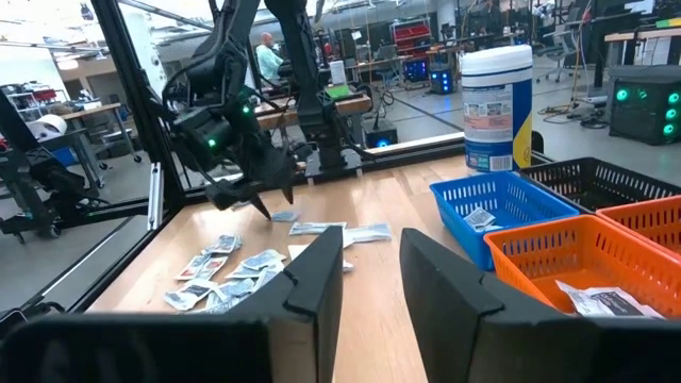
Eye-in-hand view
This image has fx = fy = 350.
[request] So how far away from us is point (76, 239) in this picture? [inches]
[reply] Around 89.6 in
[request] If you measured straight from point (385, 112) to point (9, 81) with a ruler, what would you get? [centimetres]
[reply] Around 353.3 cm
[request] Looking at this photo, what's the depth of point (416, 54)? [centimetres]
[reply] Around 417.2 cm
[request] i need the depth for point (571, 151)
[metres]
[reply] Around 2.632 m
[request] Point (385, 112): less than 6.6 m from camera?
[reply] Yes
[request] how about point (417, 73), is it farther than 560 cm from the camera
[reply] No
